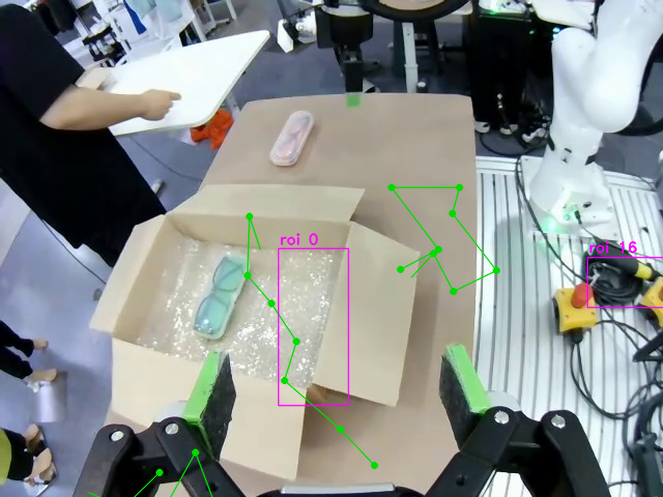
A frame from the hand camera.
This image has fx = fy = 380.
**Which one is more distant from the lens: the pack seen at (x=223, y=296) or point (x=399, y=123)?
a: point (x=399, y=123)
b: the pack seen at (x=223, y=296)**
a

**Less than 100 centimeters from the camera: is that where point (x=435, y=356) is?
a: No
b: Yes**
b

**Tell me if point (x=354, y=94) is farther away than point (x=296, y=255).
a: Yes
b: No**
b

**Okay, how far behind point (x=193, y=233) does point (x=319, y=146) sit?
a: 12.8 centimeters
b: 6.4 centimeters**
a

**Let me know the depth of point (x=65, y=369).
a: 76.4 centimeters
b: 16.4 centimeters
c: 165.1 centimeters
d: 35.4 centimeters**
c

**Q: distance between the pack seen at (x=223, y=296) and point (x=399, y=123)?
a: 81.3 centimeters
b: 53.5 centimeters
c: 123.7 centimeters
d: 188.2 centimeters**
b

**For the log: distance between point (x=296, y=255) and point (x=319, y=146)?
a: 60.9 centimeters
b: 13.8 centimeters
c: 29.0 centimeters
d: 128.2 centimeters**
c

